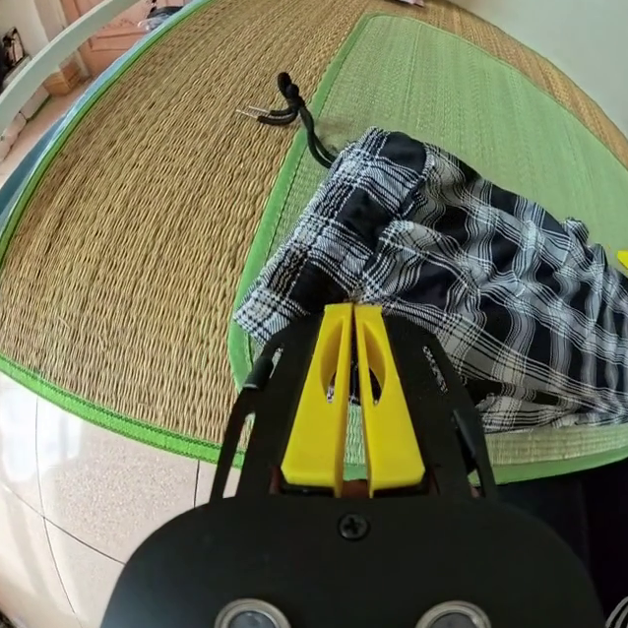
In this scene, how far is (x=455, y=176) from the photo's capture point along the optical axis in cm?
22.2

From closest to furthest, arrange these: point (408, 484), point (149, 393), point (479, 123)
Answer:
point (408, 484) → point (149, 393) → point (479, 123)

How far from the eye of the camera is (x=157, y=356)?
200 millimetres

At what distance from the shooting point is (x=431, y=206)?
0.700 feet

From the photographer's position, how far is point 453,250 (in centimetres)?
21.7

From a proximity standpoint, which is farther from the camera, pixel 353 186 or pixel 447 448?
pixel 353 186

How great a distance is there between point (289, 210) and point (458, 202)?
160 millimetres

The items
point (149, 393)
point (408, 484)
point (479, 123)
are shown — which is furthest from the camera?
point (479, 123)

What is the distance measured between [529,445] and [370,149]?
33.0cm

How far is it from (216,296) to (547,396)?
336 millimetres

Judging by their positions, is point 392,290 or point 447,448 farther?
point 392,290

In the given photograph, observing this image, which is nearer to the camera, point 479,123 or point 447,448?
point 447,448

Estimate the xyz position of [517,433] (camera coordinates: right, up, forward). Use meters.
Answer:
(0.202, -0.123, 0.213)

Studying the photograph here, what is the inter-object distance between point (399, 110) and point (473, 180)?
128 mm

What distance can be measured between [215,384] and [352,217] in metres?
0.16

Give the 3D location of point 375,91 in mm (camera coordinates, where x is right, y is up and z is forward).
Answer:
(67, 280, 273)

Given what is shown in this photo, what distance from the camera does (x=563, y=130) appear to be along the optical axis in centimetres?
32.4

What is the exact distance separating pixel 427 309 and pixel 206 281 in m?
0.18

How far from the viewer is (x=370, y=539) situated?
43mm

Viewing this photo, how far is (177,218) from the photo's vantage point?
0.725ft

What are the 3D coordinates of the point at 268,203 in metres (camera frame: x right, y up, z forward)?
(-0.042, 0.097, 0.231)

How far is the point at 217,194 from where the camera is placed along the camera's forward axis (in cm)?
22.8

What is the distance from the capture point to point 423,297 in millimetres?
203
